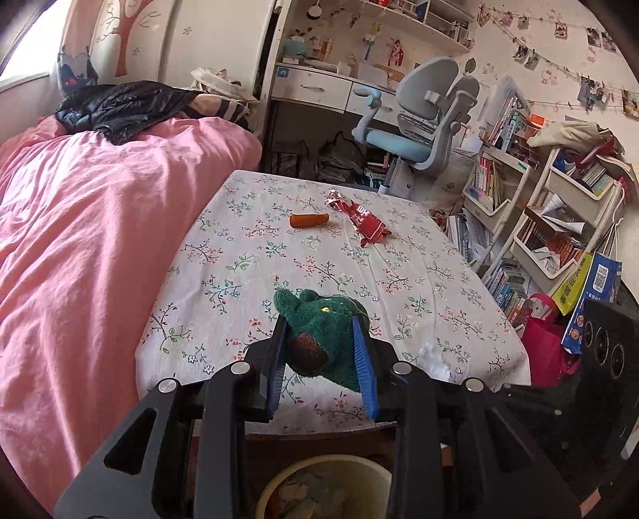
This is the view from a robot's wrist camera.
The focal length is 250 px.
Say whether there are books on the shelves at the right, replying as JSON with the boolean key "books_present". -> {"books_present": true}
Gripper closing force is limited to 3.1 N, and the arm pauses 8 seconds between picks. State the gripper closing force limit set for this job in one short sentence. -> The gripper closing force is limited to 3.1 N.
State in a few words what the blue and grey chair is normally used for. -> Sitting at a desk
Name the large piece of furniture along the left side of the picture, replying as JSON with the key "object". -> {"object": "bed"}
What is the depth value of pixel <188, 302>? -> 22.6 centimetres.
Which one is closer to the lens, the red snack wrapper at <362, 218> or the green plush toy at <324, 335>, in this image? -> The green plush toy.
